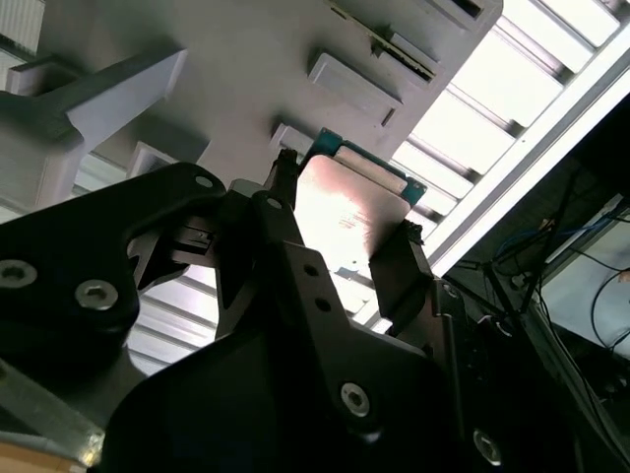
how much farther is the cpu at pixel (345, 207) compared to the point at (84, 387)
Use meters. It's 0.086 m deeper.
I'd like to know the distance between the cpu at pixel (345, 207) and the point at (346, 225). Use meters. I get 0.008 m.
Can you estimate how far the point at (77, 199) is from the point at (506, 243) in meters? Close to 1.418 m.
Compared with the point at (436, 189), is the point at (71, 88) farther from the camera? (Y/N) N.
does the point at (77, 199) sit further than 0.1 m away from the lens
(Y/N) N.
